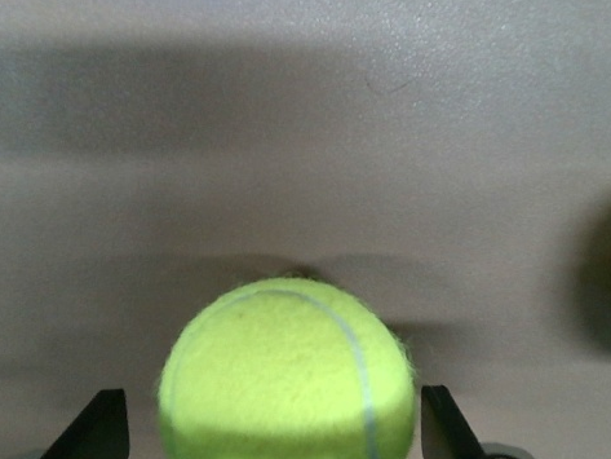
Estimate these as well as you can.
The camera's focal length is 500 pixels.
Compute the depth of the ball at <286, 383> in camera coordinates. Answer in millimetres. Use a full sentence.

The ball at <286, 383> appears at a camera distance of 115 mm.

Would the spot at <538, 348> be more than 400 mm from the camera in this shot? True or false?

false

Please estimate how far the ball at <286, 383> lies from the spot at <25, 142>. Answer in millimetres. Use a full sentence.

distance from the ball at <286, 383> to the spot at <25, 142> is roughly 102 mm

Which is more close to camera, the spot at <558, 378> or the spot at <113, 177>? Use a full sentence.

For the spot at <558, 378> versus the spot at <113, 177>, closer to the camera is the spot at <113, 177>.

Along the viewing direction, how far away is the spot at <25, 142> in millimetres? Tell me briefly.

The depth of the spot at <25, 142> is 144 mm.

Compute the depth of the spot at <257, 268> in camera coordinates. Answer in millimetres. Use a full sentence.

The camera is separated from the spot at <257, 268> by 157 mm.

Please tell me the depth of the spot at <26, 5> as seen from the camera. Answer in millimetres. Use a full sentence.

In this image, the depth of the spot at <26, 5> is roughly 133 mm.

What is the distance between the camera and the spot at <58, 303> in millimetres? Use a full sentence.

In camera coordinates, the spot at <58, 303> has a depth of 159 mm.

